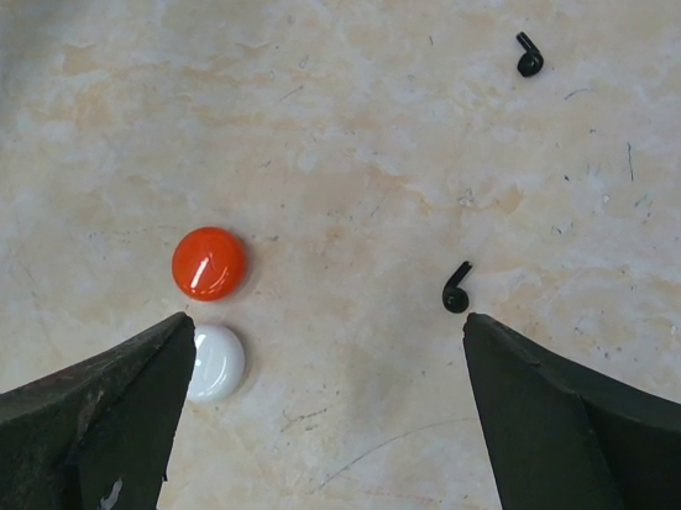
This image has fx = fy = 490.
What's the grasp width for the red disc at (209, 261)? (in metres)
Approx. 0.048 m.
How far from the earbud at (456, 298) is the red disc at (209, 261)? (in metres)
Approx. 0.155 m.
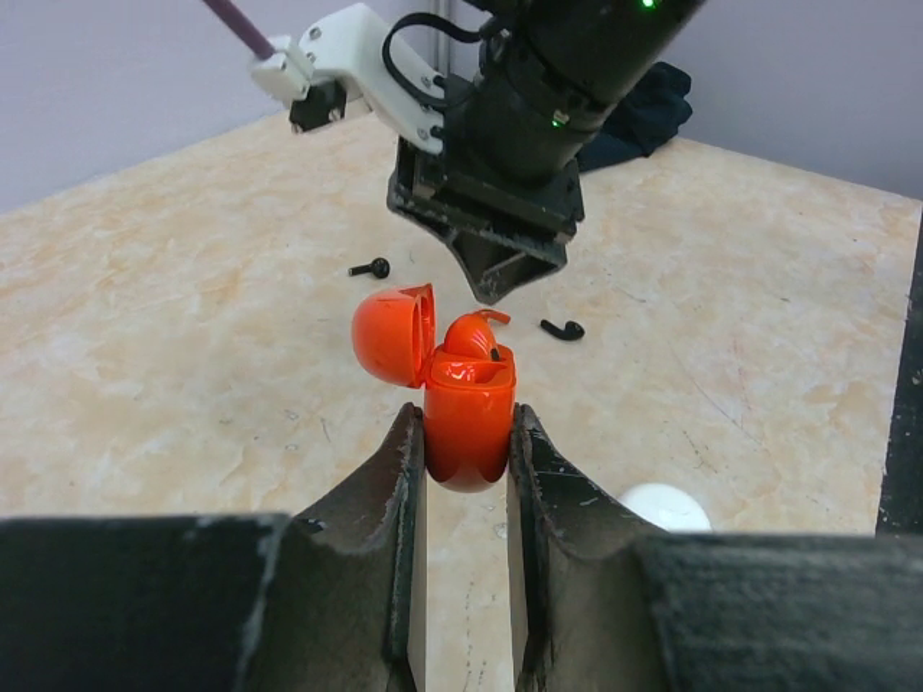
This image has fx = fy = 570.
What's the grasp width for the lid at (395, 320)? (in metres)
Approx. 0.019 m.
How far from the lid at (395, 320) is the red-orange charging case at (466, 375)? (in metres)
Approx. 0.020 m.
